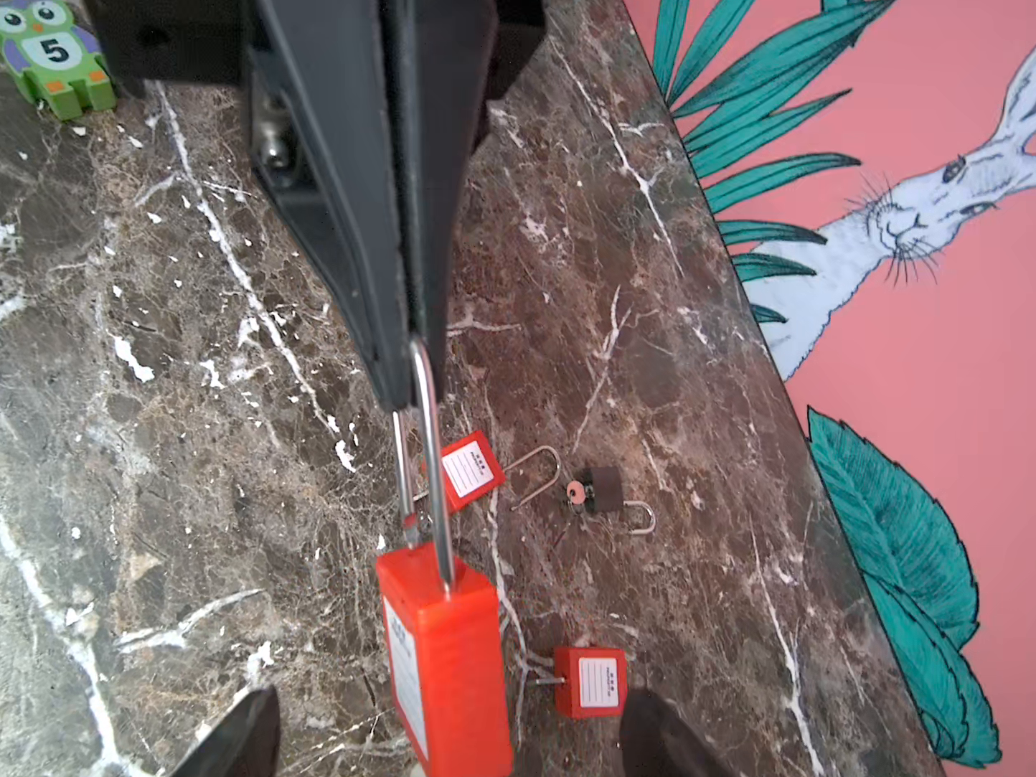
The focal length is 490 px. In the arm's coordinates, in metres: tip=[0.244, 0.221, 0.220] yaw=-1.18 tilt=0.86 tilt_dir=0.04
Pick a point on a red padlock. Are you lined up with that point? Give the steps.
Red padlock: pixel (450, 667)
Spot straight below the gripper: (415, 702)
Error right in the picture ≈ 0.007 m
Error up in the picture ≈ 0.006 m
Picture right, in the arm's axes = (cos(yaw), sin(yaw)) = (cos(-1.18), sin(-1.18)) = (0.381, -0.925)
Picture up, in the arm's axes = (-sin(yaw), cos(yaw)) = (0.925, 0.381)
Move = error right * picture right + error up * picture up = 0.007 * (0.381, -0.925) + 0.006 * (0.925, 0.381) = (0.008, -0.004) m
Goal = tip + move = (0.244, 0.221) + (0.008, -0.004) = (0.252, 0.217) m
Distance to move = sqrt(0.008^2 + (-0.004)^2) = 0.009 m
Lined up (within 0.02 m)? 0.009 < 0.02, so yes
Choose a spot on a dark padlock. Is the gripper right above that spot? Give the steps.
Dark padlock: pixel (604, 491)
Spot straight below the gripper: (415, 702)
Error right in the picture ≈ 0.215 m
Error up in the picture ≈ 0.099 m
Picture right, in the arm's axes = (cos(yaw), sin(yaw)) = (cos(-1.18), sin(-1.18)) = (0.381, -0.925)
Picture up, in the arm's axes = (-sin(yaw), cos(yaw)) = (0.925, 0.381)
Move = error right * picture right + error up * picture up = 0.215 * (0.381, -0.925) + 0.099 * (0.925, 0.381) = (0.173, -0.161) m
Goal = tip + move = (0.244, 0.221) + (0.173, -0.161) = (0.417, 0.060) m
Distance to move = sqrt(0.173^2 + (-0.161)^2) = 0.236 m
Lined up (within 0.02 m)? 0.236 >= 0.02, so no
